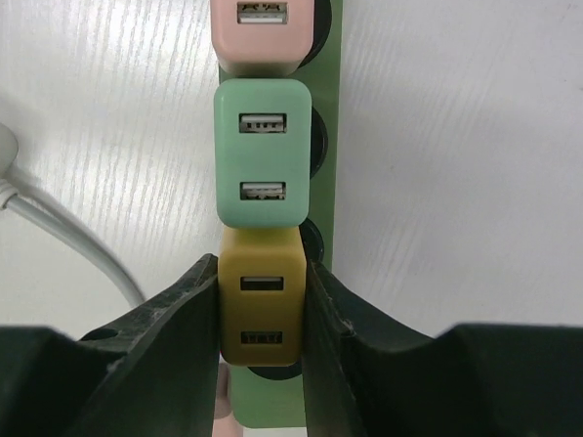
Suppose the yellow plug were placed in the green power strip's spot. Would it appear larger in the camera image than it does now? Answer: no
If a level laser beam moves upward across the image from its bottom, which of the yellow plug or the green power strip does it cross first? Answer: the green power strip
